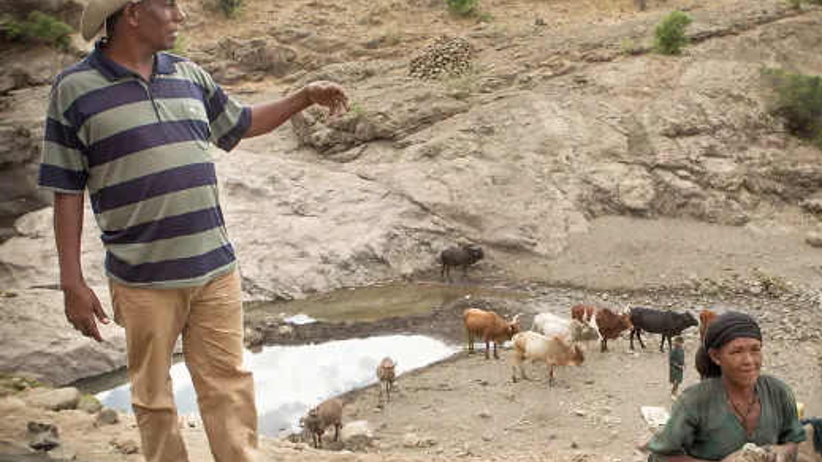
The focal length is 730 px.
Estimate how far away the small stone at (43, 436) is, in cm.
537.5
